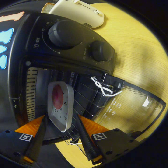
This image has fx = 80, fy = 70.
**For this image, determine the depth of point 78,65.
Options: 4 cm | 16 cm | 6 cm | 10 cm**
10 cm

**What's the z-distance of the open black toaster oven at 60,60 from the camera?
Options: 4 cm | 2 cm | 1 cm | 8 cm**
8 cm

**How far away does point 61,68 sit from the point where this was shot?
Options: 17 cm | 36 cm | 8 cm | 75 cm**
8 cm

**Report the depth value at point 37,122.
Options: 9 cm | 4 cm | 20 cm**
9 cm

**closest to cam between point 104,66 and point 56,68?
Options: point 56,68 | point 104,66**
point 56,68

